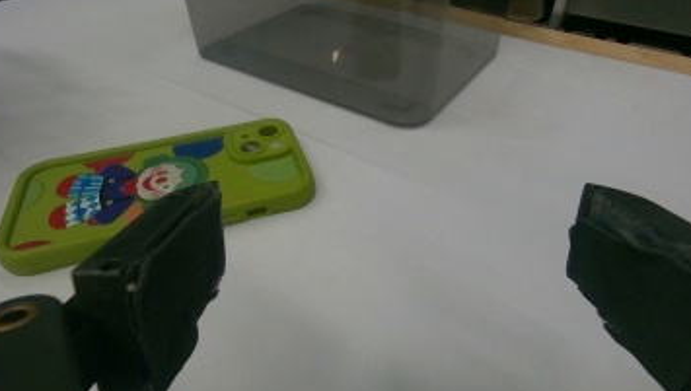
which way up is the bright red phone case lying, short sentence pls The case is lime green rather than bright red, and it's lying with its back facing up.
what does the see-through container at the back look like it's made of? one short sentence It looks like smoky grey plastic.
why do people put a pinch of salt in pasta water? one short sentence It seasons the pasta as it cooks.
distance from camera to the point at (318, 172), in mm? 251
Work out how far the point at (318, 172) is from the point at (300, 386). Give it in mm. 125
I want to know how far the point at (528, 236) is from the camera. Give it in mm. 212
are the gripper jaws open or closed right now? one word Open
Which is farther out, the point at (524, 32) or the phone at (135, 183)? point at (524, 32)
